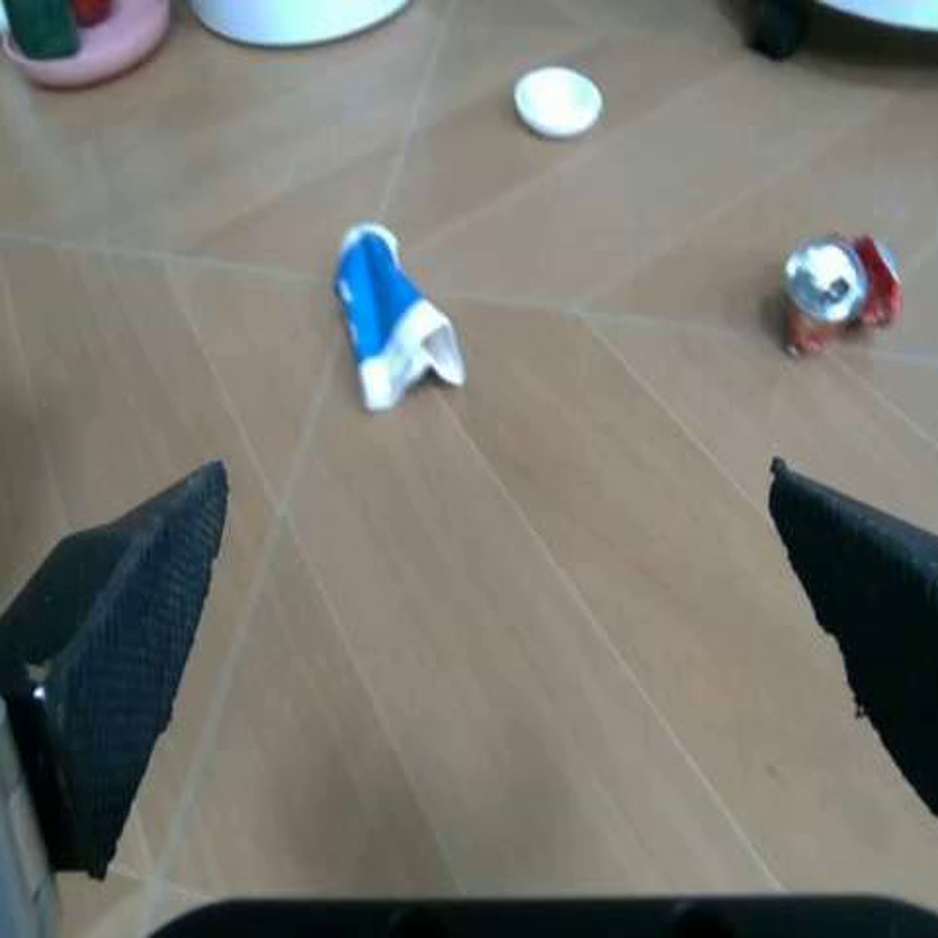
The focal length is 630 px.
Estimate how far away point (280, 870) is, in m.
0.351
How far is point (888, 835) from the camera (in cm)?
34.2
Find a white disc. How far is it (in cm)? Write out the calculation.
Location: (557, 96)
Edges: (514, 102), (602, 102)
Apparent size = 602 - 514 = 88 px
Actual size: about 9.4 cm
Distance = focal length * actual size / apparent size = 630 * 9.4 / 88 = 67.3 cm
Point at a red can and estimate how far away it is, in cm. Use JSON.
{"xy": [837, 292], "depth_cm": 47.1}
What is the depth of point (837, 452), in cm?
46.5
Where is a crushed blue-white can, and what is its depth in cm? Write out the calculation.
Location: (393, 337)
Edges: (345, 326), (429, 300)
Apparent size = sqrt((429 - 345)^2 + (326 - 300)^2) = 88 px
Actual size: about 6.6 cm
Distance = focal length * actual size / apparent size = 630 * 6.6 / 88 = 47.2 cm
